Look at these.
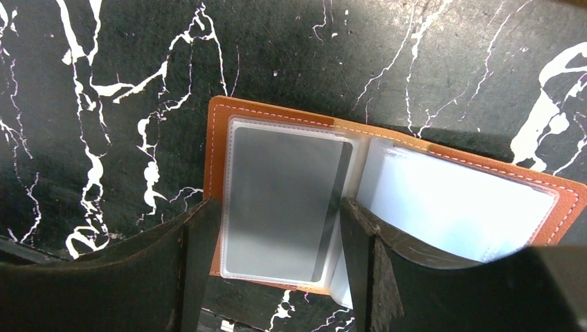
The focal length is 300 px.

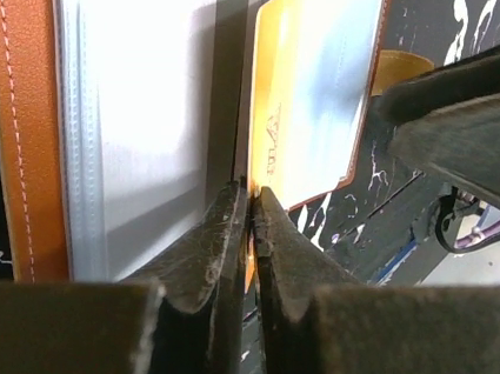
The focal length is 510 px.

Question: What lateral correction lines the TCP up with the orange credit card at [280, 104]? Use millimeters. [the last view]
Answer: right by 10

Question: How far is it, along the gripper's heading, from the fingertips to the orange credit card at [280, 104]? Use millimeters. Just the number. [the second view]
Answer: 31

